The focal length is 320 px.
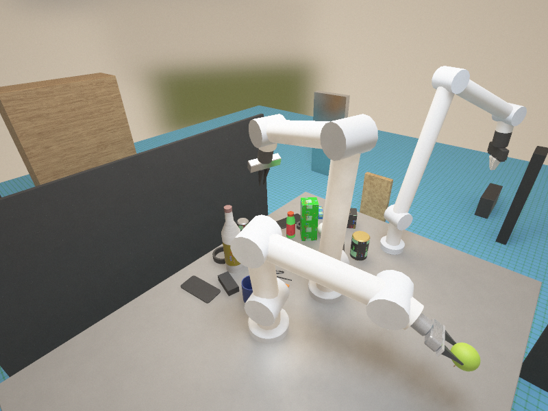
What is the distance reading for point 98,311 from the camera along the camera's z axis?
1483 millimetres

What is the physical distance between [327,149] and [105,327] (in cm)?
96.6

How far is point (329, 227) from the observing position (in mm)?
1000

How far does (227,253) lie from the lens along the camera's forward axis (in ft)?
4.128

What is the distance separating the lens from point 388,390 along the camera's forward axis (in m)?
0.892

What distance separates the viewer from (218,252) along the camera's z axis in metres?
1.419

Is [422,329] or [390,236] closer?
[422,329]

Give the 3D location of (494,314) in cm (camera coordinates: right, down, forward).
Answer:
(77.1, 38.1, 110.0)

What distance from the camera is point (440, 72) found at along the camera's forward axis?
1075mm

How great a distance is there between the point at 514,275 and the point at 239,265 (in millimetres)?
1101

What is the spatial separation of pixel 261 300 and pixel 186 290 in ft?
1.352

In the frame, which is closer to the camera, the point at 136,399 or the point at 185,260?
the point at 136,399

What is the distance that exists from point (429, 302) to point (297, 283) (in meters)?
0.486

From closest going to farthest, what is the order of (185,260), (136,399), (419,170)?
(136,399)
(419,170)
(185,260)

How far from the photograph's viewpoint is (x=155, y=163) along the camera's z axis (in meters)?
1.450

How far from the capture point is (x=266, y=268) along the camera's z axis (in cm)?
90.7

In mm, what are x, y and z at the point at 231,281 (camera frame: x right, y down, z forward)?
(-167, 298, 1230)

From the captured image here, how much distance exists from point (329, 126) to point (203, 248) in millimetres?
1270

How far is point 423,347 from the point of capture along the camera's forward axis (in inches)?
39.42

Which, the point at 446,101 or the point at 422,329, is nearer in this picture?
the point at 422,329

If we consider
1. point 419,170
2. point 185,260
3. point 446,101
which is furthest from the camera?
point 185,260

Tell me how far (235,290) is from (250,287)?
0.058m

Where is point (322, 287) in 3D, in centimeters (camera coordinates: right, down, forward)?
(17.7, 30.1, 115.8)
